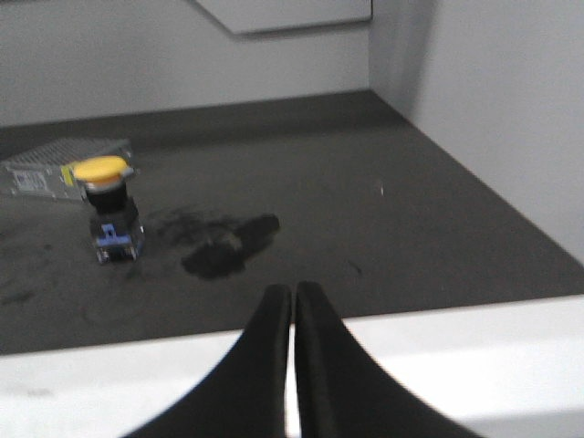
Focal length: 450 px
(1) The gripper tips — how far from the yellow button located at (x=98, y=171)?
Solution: 271 millimetres
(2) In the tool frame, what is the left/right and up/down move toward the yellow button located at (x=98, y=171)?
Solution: left: 140 millimetres / down: 29 millimetres
